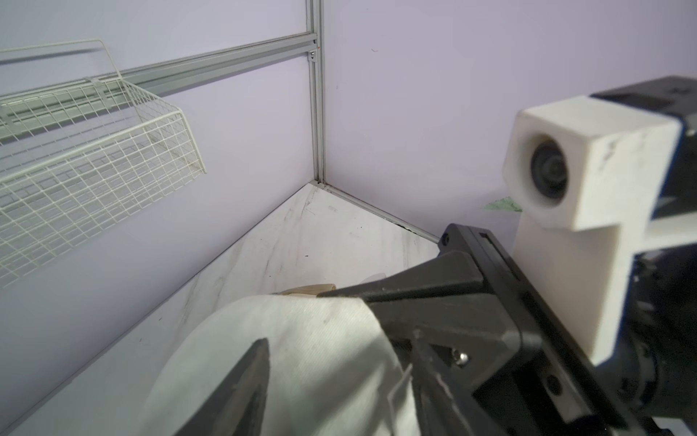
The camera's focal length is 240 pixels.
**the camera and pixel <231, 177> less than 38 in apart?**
yes

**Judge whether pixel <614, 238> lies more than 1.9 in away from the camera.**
yes

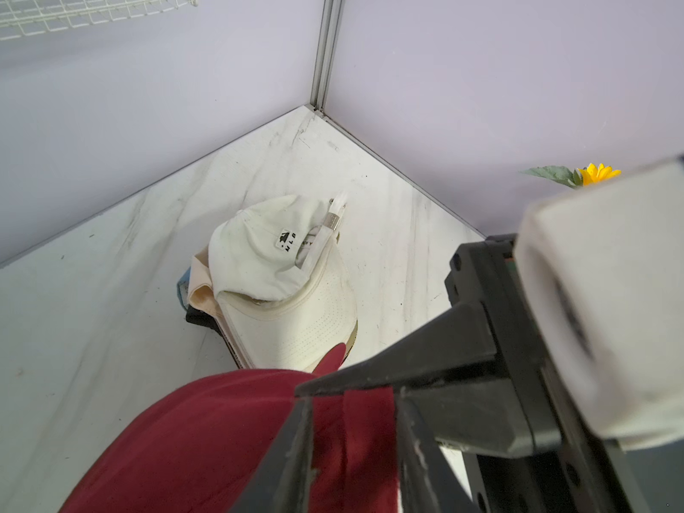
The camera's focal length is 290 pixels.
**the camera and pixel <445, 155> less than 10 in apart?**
no

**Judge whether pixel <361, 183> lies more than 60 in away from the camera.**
no

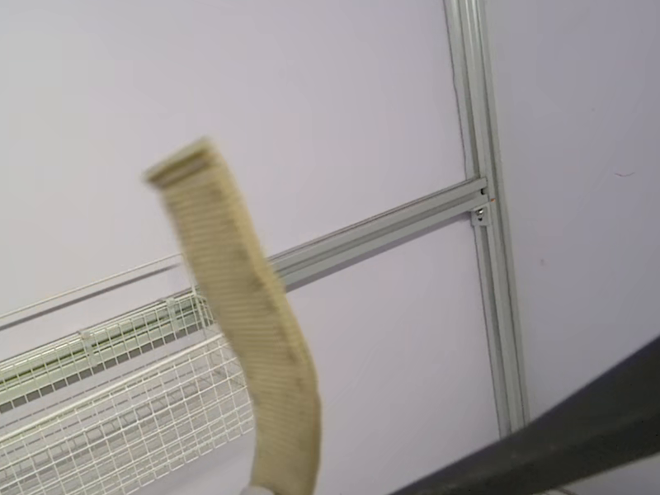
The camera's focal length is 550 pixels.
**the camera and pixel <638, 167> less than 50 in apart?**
yes

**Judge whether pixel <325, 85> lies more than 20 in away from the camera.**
yes

